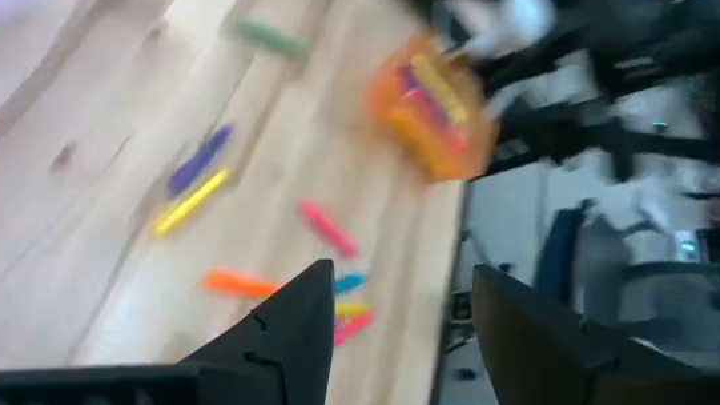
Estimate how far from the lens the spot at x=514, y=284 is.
92 mm
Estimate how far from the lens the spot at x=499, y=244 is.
2204 mm
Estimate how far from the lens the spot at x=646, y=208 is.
1472 mm
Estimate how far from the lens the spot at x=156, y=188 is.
363 mm
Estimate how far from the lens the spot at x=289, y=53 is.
493 mm
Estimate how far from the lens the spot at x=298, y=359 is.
69 mm
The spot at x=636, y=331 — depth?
1554 mm
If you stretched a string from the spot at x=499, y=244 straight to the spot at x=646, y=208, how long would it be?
807 mm
